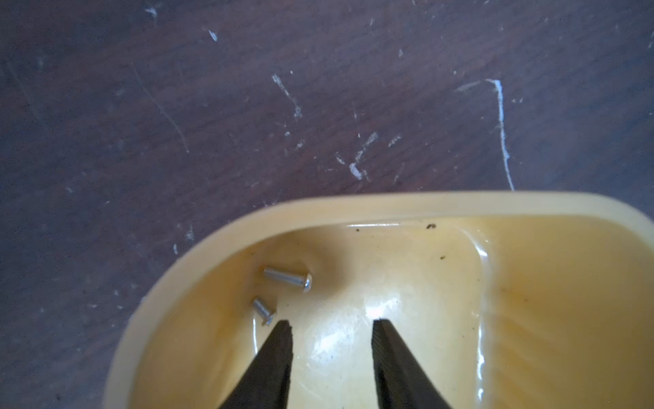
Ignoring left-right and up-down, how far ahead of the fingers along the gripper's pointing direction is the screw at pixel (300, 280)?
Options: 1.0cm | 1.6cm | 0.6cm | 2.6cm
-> 2.6cm
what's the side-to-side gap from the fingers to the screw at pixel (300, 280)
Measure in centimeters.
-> left by 1.5cm
